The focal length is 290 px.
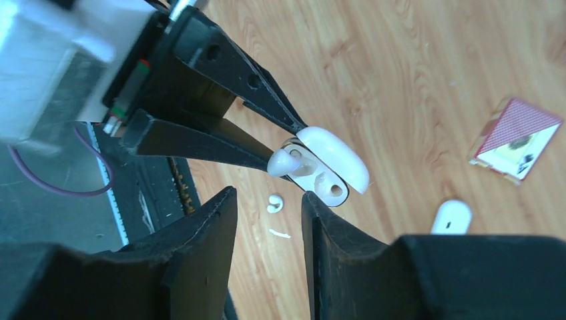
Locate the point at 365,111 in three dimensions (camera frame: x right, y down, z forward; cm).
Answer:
(12.3, -6.8, 41.3)

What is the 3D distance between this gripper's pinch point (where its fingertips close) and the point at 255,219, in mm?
313

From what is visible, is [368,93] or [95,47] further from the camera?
[368,93]

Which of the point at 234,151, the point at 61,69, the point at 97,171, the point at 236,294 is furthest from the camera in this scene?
the point at 97,171

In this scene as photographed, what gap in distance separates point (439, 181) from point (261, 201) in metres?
0.258

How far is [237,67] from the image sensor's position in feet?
0.466

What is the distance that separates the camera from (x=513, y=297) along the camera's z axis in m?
0.030

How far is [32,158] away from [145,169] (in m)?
0.234

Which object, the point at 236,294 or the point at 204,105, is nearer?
the point at 204,105

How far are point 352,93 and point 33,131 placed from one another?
1.276 ft

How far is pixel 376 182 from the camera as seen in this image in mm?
413

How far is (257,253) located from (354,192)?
0.585ft

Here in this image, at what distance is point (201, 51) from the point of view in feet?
0.396

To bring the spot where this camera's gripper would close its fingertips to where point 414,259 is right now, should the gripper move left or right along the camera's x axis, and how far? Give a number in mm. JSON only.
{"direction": "right", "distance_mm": 21}

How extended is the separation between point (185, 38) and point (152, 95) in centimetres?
3.1

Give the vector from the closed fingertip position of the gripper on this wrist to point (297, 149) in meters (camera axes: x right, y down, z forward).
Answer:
(0.016, -0.023, 0.025)

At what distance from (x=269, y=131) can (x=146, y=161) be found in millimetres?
219

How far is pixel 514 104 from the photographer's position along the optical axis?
35.7cm

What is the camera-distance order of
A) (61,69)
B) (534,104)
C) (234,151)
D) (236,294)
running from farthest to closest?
(236,294) → (534,104) → (234,151) → (61,69)

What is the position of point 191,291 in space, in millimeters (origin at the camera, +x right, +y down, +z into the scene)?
(-23, 35, 74)

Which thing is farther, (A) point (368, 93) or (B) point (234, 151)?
(A) point (368, 93)

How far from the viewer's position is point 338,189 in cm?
18.3

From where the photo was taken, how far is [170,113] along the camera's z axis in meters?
0.150

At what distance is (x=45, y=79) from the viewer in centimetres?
7.4

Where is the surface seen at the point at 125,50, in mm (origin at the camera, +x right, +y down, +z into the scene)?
(-66, -46, 121)

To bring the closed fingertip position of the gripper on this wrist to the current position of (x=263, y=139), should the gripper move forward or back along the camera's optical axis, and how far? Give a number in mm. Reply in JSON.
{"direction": "forward", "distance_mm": 294}

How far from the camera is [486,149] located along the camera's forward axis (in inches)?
14.36
